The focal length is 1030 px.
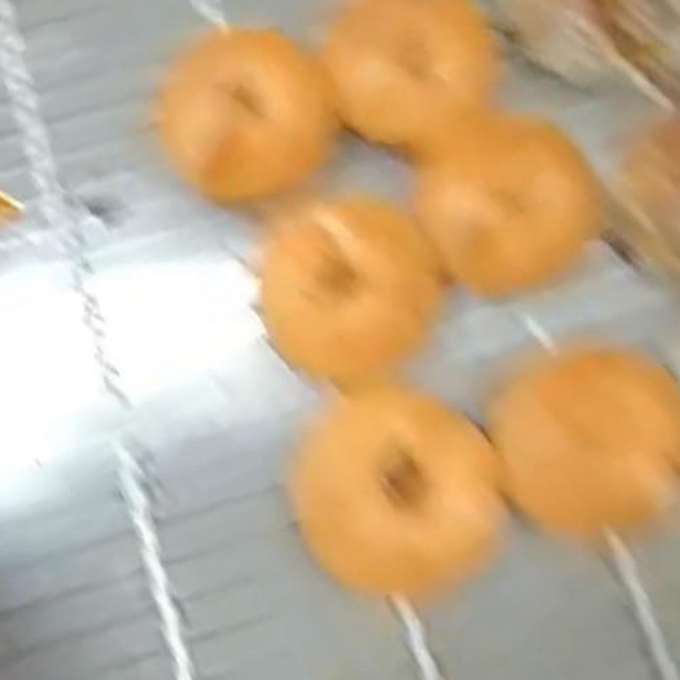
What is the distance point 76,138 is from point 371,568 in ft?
0.92

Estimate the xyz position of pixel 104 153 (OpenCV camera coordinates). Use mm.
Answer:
(-134, -106, 572)

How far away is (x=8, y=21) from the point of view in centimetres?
56.5

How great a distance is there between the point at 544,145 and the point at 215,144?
17.4cm

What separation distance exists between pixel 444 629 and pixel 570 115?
29.0 cm

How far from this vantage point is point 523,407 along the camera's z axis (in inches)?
21.69

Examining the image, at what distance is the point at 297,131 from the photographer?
1.816 ft

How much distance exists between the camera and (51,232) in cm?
56.7

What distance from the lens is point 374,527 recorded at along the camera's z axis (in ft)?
1.75

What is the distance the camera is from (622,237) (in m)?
0.57

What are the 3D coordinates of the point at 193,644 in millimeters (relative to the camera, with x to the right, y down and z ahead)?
(-76, 154, 545)

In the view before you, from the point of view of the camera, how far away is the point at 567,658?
573 millimetres

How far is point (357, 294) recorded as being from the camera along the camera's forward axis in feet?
1.79

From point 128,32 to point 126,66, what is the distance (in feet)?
0.07

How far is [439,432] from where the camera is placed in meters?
0.55

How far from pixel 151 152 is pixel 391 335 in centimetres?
17.0

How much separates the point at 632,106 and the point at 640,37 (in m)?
0.04

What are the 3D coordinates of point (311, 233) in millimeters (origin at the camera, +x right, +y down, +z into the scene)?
(-15, -56, 541)
